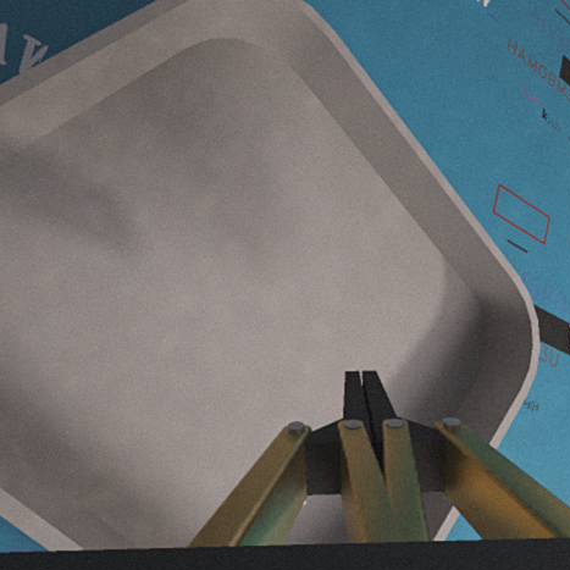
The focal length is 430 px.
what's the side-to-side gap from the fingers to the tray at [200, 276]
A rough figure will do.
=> 0.07 m to the left, more or less.
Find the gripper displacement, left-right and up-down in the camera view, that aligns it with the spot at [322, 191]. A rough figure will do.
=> The offset is 0.02 m to the left and 0.08 m up.
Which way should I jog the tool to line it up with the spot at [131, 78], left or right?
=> It's left for the spot at [131, 78].
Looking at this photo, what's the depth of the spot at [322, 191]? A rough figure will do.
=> Looks like 0.23 m.
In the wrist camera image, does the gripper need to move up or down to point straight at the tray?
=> I'd say up.
